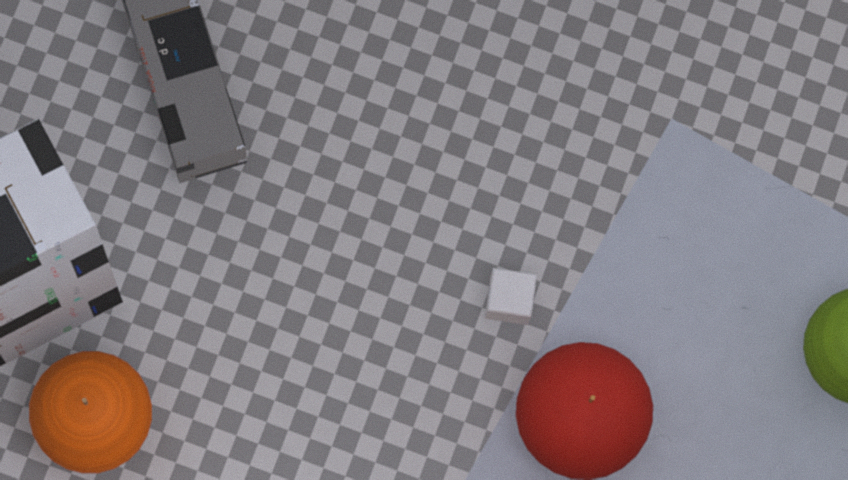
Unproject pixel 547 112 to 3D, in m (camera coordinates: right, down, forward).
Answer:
(0.073, -0.075, 1.543)

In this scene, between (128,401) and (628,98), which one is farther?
(628,98)

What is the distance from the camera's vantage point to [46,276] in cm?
135.8

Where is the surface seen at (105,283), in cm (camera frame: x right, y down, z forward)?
(-17.6, 2.4, 144.0)

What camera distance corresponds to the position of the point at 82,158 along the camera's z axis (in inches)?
60.03

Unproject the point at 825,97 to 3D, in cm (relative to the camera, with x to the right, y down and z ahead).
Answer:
(23.8, -8.5, 155.2)

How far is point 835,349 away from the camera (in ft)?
4.79

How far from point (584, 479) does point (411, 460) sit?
0.10 m

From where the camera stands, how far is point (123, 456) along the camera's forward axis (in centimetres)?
144.6

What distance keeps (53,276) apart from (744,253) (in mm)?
414

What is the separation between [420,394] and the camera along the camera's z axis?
4.929ft

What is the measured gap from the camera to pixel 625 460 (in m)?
1.45

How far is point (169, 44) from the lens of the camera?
150.3cm

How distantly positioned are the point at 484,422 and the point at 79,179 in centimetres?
27.5

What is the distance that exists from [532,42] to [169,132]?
22.5cm

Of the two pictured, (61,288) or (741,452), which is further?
(741,452)

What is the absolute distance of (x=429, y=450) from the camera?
1495 millimetres

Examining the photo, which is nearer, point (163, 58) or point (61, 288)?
point (61, 288)

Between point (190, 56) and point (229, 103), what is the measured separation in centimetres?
3.6

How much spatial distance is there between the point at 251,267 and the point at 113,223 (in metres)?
0.08

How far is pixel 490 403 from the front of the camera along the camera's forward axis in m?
1.50
